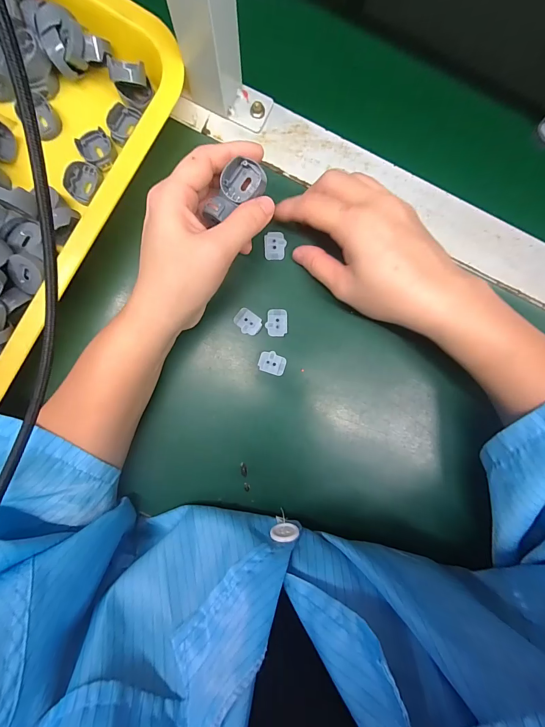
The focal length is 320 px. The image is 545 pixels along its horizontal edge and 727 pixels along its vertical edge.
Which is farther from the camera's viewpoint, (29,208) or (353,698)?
(29,208)

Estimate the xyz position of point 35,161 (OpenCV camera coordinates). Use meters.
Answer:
(-0.102, -0.087, 0.136)

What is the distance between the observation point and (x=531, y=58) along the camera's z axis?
832 mm

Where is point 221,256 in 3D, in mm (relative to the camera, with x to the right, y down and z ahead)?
(-31, -64, 191)

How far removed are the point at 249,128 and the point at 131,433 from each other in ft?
0.842

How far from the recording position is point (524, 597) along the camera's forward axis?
0.644 ft

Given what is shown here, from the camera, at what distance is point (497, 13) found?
2.849ft

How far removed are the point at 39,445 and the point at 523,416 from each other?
0.303 m

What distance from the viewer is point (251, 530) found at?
0.218m

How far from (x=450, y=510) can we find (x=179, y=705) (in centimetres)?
22.0

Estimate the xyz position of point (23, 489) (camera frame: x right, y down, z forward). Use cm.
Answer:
(-14.0, 7.1, 17.8)

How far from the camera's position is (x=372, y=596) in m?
0.192

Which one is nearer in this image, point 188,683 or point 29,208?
point 188,683

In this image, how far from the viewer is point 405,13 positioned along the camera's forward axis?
3.434ft

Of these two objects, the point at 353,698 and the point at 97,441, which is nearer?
the point at 353,698

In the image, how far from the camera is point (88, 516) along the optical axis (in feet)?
0.698

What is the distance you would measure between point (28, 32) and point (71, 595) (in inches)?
14.64

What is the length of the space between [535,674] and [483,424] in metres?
0.155

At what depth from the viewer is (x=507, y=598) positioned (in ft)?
0.665

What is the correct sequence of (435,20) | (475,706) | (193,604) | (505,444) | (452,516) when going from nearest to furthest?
1. (475,706)
2. (193,604)
3. (505,444)
4. (452,516)
5. (435,20)

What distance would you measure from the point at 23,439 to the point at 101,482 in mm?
64

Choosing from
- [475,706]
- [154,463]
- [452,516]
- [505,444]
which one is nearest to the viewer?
[475,706]

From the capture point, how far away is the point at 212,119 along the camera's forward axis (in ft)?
0.842
